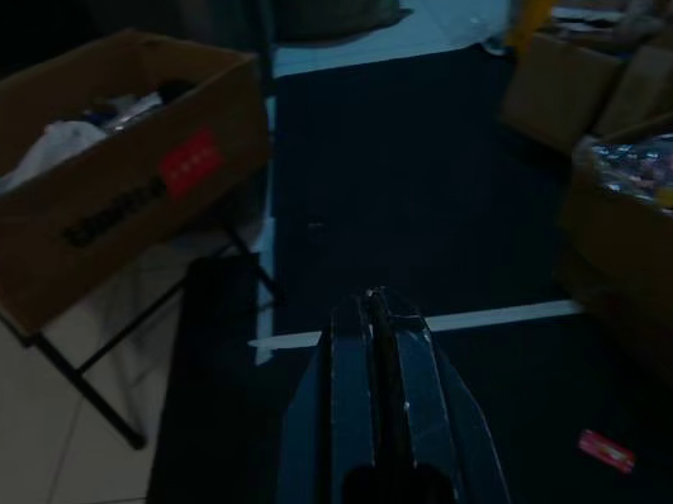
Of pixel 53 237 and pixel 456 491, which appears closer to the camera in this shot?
pixel 456 491

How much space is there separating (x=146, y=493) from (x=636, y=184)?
3.073ft

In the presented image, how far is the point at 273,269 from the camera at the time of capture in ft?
3.970

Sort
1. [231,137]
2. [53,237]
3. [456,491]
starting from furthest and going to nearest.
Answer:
[231,137] > [53,237] > [456,491]

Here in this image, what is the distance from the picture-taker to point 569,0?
127.2 cm

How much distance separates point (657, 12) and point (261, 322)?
1177 millimetres

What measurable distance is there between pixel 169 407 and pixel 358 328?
98.3 centimetres

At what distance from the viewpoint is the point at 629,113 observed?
115.4 cm

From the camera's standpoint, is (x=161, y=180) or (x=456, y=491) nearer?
(x=456, y=491)

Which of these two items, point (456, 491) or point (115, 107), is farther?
point (115, 107)

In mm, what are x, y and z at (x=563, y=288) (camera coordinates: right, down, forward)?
(471, 75, 1080)

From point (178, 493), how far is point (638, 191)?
2.875 feet

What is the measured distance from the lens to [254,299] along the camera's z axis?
1149 mm

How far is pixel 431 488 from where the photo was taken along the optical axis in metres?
0.065

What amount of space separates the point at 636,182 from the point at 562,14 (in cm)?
68.5

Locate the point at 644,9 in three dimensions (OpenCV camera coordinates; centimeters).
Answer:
(72.1, -56.9, 120.8)

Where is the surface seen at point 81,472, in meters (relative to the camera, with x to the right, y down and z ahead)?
(-0.450, 0.391, 0.914)

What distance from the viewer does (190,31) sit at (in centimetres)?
100.0

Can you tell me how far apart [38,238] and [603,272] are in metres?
0.873

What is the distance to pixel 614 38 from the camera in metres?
1.195

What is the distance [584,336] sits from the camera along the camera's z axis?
0.992 metres

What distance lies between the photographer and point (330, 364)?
8.0 cm

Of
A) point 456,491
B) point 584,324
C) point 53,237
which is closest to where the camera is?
point 456,491
